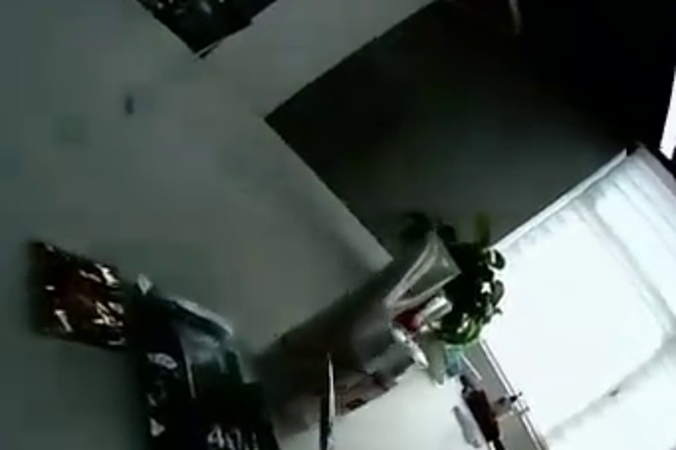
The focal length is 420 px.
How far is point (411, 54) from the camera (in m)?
3.351
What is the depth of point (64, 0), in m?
0.414
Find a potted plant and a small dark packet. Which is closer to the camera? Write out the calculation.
Potted plant: pixel (474, 294), depth: about 104.1 cm
Small dark packet: pixel (78, 292), depth: about 22.0 cm
Compare the depths: 22.0 < 104.1
Closer to the camera: small dark packet
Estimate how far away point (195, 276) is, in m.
0.353
